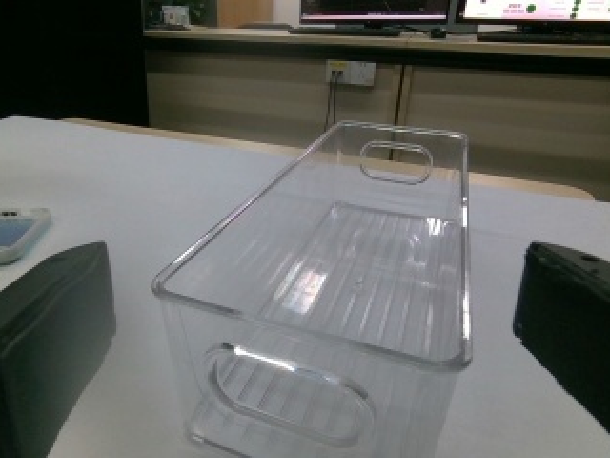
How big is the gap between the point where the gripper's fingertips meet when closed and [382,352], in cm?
3.3

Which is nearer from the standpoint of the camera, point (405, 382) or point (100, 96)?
point (405, 382)

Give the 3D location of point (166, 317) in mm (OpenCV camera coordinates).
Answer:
(-46, 30, 135)

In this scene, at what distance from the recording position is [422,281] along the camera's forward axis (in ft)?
0.893

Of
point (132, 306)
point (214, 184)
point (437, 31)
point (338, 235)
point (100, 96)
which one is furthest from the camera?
point (437, 31)

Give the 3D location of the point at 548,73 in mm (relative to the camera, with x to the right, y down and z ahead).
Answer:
(722, -464, 1279)

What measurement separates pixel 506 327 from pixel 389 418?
0.145 meters

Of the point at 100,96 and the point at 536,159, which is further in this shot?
the point at 536,159

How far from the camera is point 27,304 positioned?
58mm

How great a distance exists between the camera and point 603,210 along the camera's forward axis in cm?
38.3

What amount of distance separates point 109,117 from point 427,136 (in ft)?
4.260

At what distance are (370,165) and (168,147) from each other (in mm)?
276

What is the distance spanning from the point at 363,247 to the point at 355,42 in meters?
1.240

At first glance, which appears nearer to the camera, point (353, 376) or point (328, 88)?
point (353, 376)

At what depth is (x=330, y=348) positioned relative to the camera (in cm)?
11.7

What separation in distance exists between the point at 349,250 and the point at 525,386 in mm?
136

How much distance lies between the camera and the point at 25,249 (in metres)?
0.285

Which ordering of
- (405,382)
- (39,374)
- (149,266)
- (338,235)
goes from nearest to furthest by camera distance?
1. (39,374)
2. (405,382)
3. (149,266)
4. (338,235)

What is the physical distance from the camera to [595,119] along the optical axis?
1.321m

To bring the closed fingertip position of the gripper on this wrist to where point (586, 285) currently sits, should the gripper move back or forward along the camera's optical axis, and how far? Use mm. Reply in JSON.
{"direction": "back", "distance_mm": 35}

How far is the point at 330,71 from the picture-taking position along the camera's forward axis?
145.8cm

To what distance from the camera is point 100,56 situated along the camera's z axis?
1.251m

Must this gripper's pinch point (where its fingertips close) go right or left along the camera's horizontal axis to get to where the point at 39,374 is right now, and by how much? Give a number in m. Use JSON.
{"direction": "left", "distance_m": 0.040}

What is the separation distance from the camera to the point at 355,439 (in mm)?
127

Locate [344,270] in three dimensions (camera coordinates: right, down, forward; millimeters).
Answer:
(26, 27, 280)

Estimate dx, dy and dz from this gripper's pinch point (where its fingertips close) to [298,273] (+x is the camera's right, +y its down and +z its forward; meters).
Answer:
(-0.006, 0.023, 0.160)

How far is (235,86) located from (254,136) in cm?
20.3
